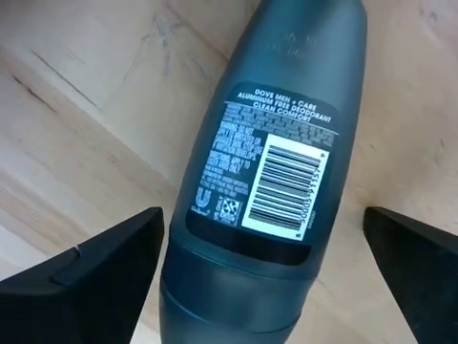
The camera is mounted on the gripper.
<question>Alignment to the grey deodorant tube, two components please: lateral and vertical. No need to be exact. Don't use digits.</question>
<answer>left by six millimetres, then up by thirty-two millimetres</answer>
